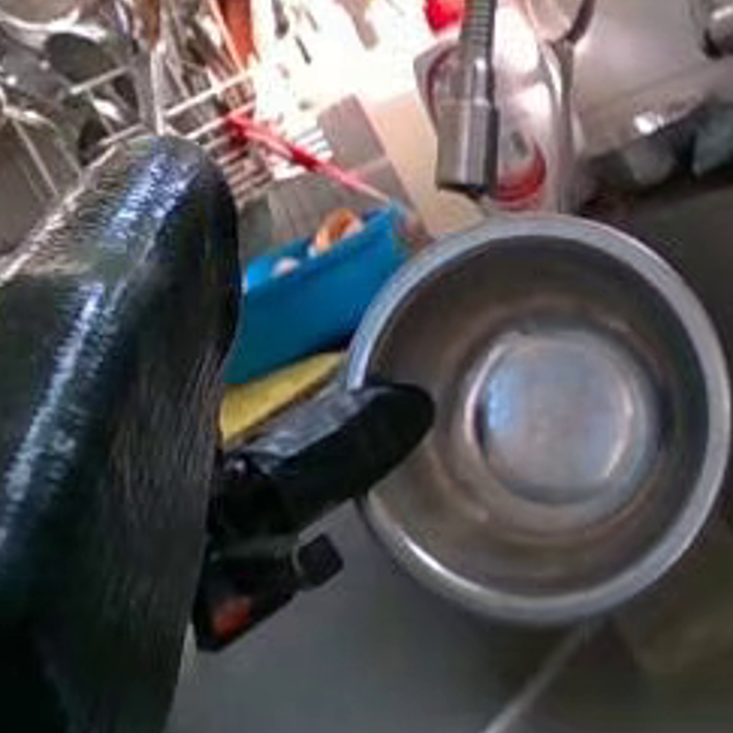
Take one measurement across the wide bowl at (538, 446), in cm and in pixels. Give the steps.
Real span ≈ 12.8 cm
Endpoints: (538, 218), (538, 622)
Span in the image = 622 - 218 = 404 px
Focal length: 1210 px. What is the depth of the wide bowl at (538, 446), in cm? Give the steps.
Distance from the camera = focal length · real span / span in the image = 1210 · 12.8 / 404 = 38.3 cm
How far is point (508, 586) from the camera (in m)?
0.374
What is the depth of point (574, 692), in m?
0.649
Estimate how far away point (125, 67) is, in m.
0.809
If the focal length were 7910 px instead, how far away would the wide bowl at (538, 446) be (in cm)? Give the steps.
Distance from the camera = focal length · real span / span in the image = 7910 · 12.8 / 404 = 250.6 cm
